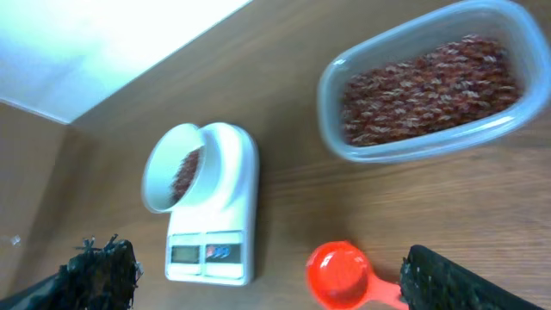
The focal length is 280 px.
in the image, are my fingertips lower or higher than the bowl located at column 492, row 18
In the image, the fingertips appear lower than the bowl located at column 492, row 18.
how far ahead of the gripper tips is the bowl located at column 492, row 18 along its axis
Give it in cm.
16.6 centimetres ahead.
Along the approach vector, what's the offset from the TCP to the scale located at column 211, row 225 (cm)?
Around 22.8 centimetres to go.
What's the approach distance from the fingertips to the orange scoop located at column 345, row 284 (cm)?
Approximately 11.4 centimetres.
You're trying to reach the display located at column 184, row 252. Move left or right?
Left, no doubt.
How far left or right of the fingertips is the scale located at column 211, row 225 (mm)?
I'd say 84 millimetres left.
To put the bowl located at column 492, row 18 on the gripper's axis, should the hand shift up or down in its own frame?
Move the gripper up.
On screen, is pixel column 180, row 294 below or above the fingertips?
Pixel column 180, row 294 appears below the fingertips in the picture.
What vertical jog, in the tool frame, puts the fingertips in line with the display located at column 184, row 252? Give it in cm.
Move the gripper 21.7 centimetres down.
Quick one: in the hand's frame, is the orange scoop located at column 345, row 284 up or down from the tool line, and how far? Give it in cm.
Move 14.7 centimetres down.
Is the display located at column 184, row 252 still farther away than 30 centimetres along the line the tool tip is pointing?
No
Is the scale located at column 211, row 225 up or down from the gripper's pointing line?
It's down in the gripper's frame.
